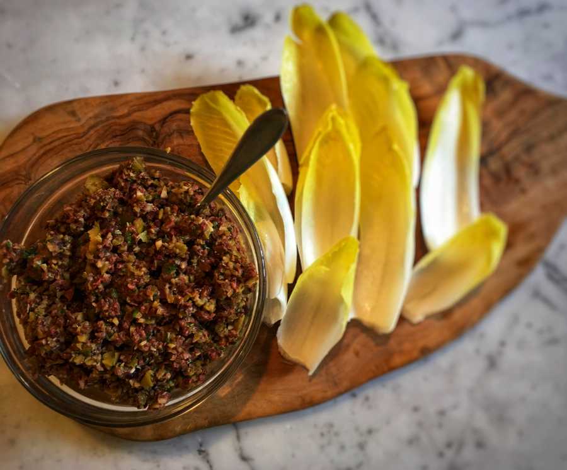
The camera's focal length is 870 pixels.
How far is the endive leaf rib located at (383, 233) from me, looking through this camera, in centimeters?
52.8 cm.

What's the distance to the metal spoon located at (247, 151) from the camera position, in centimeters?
45.8 cm.

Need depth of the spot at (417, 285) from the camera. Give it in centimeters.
53.4 cm.

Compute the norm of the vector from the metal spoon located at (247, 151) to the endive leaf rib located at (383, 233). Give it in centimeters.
11.5 cm.

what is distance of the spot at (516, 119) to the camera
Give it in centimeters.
55.9 cm.

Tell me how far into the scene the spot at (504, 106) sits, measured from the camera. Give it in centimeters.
55.9 cm.

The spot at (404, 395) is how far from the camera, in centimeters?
54.4 cm.

